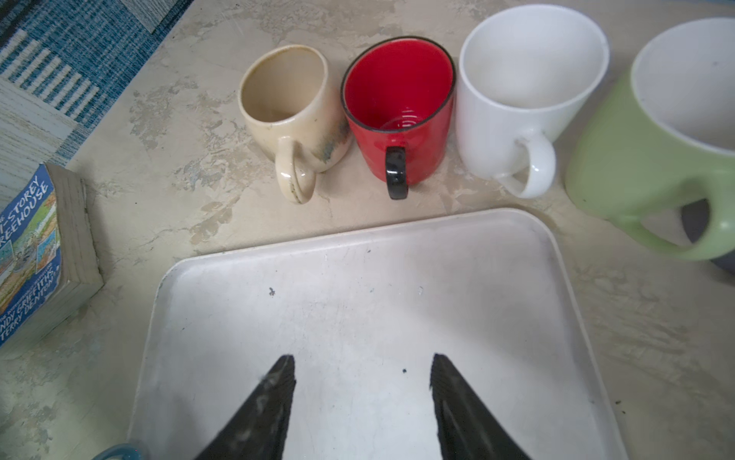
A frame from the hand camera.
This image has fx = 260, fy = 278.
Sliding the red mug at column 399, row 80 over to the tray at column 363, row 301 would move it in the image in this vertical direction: down.
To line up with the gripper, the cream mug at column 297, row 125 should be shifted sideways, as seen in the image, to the right.
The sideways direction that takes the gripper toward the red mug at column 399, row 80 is right.
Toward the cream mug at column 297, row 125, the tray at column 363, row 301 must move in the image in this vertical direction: up.
